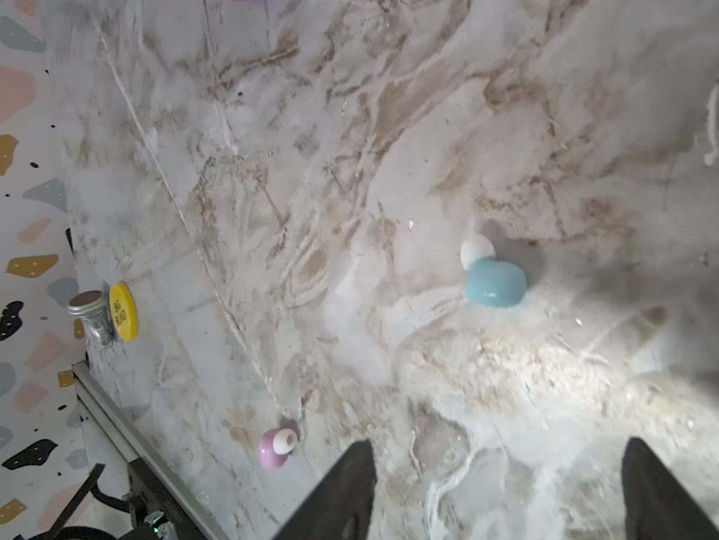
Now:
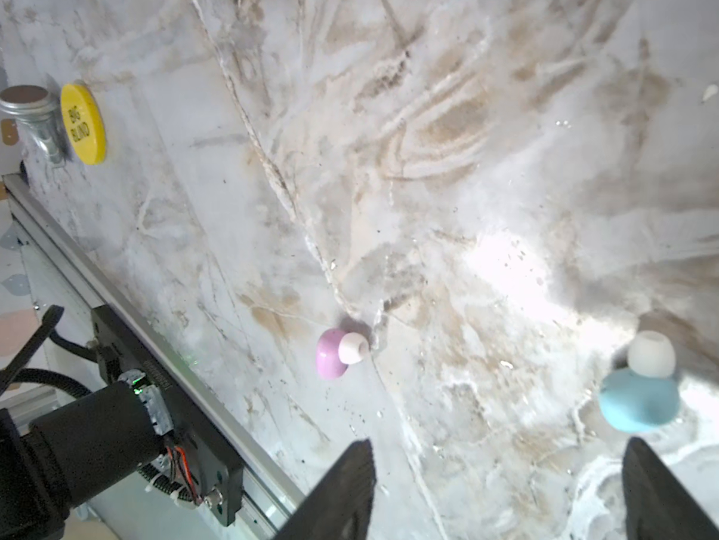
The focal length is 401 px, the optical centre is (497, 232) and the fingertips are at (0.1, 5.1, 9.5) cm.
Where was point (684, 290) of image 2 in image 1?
[434, 344]
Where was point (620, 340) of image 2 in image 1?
[417, 387]
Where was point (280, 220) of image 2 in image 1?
[238, 353]
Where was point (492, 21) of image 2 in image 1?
[318, 204]
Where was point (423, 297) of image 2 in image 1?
[320, 388]
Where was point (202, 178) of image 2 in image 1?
[193, 334]
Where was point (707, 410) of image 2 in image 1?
[468, 425]
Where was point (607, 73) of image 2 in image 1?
[369, 222]
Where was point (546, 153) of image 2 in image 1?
[356, 274]
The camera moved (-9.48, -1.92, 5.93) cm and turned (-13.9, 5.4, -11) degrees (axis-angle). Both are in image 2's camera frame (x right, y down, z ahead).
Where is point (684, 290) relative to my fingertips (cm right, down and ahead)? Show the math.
Same point in image 1: (434, 344)
Lens distortion: small
With the camera's turn undone = (434, 344) rotated by (13.9, -5.4, 11) degrees = (387, 228)
Disparity in x = 387 - 684 = -297 px
Pixels from centre = 387 - 497 = -110 px
Depth = (focal length · move right - pixels from centre · move ahead) / disparity = (401 · (-9.48) - (-110) · 5.93) / (-297) = (-3801.48 - (-652.3)) / (-297) = -3149.18 / (-297) = 10.6 cm
Right of the camera = (x - centre x) · depth / focal length = (684 - 497) · 10.6 / 401 = 4.9 cm
Down from the camera = (y - centre y) · depth / focal length = (290 - 232) · 10.6 / 401 = 1.5 cm
From the fingertips = (right, down, depth) - fingertips = (4.9, 1.5, 10.6) - (0.1, 5.1, 9.5) = (4.8, -3.6, 1.1) cm
Is that point where the fingertips would close? no
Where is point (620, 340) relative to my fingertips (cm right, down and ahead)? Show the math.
Same point in image 1: (417, 387)
Lens distortion: small
With the camera's turn undone = (417, 387) rotated by (13.9, -5.4, 11) degrees = (364, 265)
Disparity in x = 364 - 620 = -256 px
Pixels from centre = 364 - 497 = -133 px
Depth = (focal length · move right - pixels from centre · move ahead) / disparity = (401 · (-9.48) - (-133) · 5.93) / (-256) = (-3801.48 - (-788.69)) / (-256) = -3012.79 / (-256) = 11.8 cm
Right of the camera ≈ 3.6 cm
Down from the camera ≈ 2.9 cm
From the fingertips = (right, down, depth) - fingertips = (3.6, 2.9, 11.8) - (0.1, 5.1, 9.5) = (3.5, -2.2, 2.3) cm
Is that point where the fingertips would close? no
